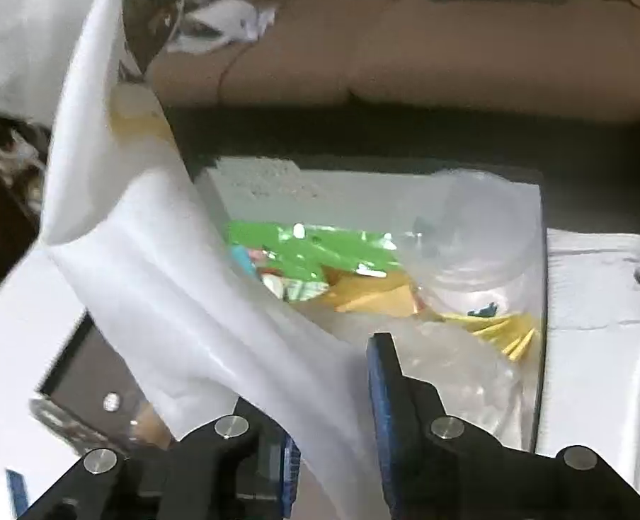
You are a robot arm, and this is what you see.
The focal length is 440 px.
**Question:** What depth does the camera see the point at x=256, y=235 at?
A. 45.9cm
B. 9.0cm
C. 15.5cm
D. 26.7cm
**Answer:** A

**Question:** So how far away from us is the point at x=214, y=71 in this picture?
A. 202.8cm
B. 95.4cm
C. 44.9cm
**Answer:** B

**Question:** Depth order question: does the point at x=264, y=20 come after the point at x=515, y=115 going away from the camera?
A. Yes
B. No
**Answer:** A

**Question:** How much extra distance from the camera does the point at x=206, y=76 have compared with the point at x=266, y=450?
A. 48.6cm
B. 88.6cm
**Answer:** B

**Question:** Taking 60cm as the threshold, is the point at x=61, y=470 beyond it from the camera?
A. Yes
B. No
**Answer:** B

